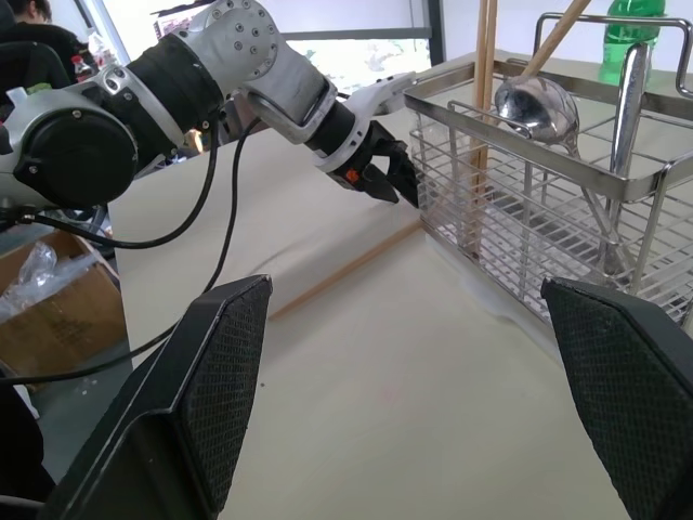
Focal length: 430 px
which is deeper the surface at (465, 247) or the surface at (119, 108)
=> the surface at (465, 247)
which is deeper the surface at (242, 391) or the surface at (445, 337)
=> the surface at (445, 337)
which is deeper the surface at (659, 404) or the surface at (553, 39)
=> the surface at (553, 39)
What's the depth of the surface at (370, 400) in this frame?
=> 0.280 m
